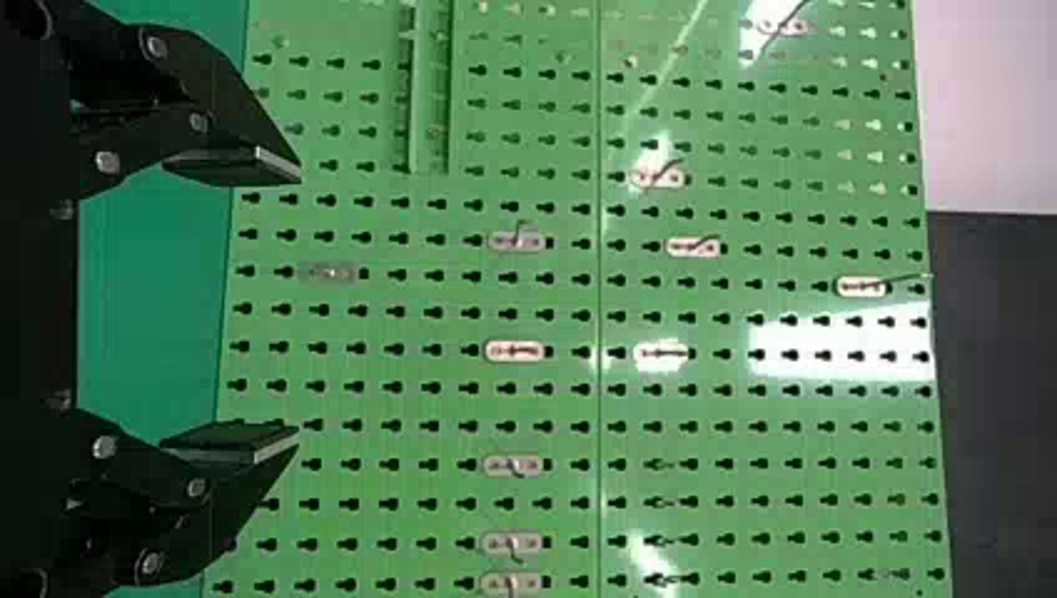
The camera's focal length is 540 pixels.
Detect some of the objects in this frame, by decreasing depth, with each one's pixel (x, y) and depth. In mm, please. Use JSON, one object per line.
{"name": "metal pegboard hook", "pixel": [669, 175], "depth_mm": 851}
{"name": "green pegboard", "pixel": [589, 297], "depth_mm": 820}

